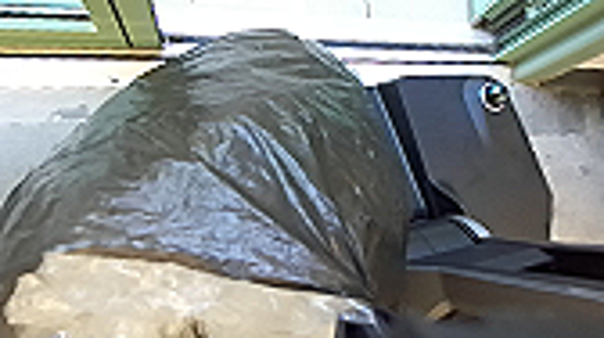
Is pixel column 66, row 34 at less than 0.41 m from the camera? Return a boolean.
False
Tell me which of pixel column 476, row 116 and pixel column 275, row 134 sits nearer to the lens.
pixel column 275, row 134
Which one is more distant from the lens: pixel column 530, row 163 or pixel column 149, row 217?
pixel column 530, row 163
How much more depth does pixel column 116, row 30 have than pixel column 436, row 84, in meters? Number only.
0.099
